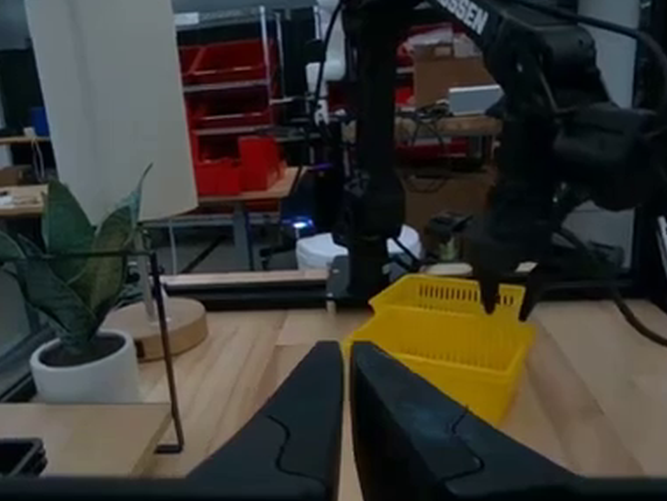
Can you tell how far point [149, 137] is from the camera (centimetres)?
Approx. 62 centimetres.
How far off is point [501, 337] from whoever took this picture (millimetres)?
Approx. 584 millimetres.
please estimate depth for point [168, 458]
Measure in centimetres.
Approx. 49 centimetres.
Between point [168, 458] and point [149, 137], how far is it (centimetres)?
Approx. 34 centimetres.
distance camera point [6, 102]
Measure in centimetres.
Approx. 456 centimetres.
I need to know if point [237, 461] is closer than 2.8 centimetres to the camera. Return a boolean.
False
